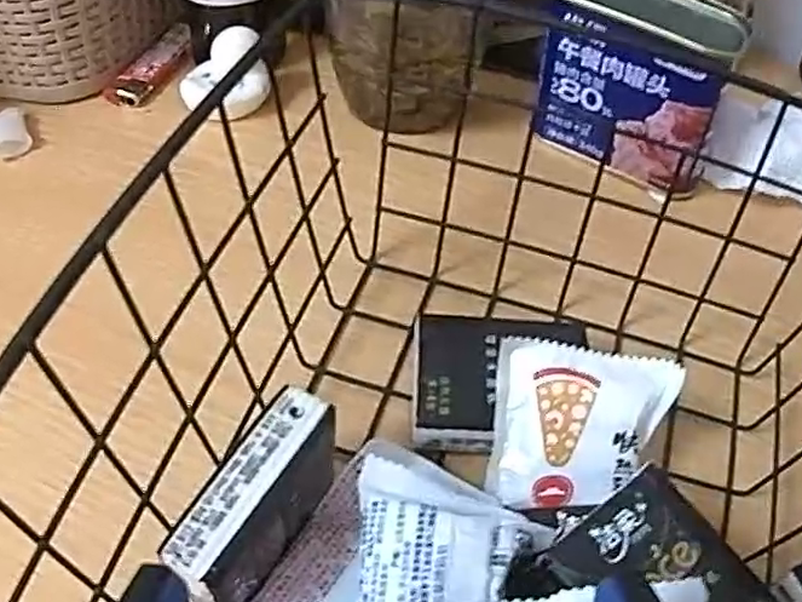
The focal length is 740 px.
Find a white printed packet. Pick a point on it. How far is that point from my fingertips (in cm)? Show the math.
Where the fingertips would meet: pixel (381, 576), depth ≈ 13.1 cm
White printed packet: pixel (578, 413), depth ≈ 22.3 cm
Forward = object depth − fingertip depth = 22.3 − 13.1 = 9.2 cm
Right of the fingertips ≈ 6.0 cm
Down from the fingertips ≈ -2.5 cm
Total distance = √(forward² + right² + down²) = √(9.2² + 6.0² + (-2.5)²) = 11.3 cm
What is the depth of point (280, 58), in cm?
37.8
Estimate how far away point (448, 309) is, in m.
0.29
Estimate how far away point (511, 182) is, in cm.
34.2
